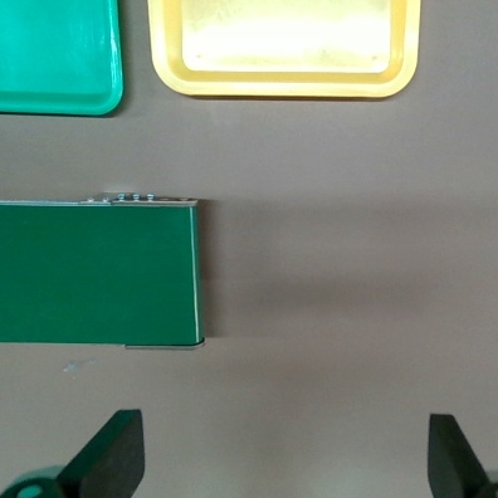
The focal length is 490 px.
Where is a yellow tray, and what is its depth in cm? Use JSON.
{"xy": [292, 20], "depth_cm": 49.9}
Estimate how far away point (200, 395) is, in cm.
61.1
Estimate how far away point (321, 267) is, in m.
0.57
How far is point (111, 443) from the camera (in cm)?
12.7
